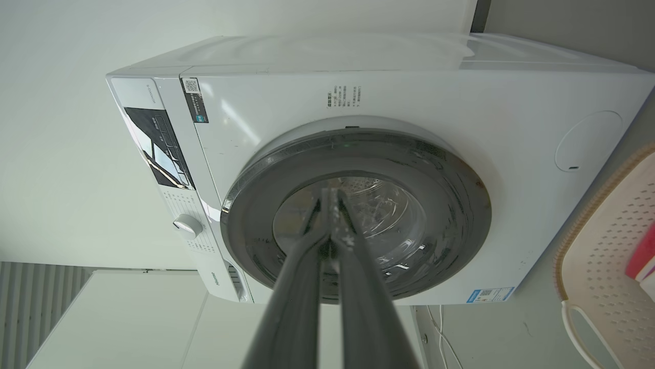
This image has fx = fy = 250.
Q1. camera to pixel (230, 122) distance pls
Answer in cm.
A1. 38.8 cm

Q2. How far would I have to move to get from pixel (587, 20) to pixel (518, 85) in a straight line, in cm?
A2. 32.3 cm

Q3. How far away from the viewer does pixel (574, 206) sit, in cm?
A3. 50.1 cm

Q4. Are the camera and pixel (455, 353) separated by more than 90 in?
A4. no

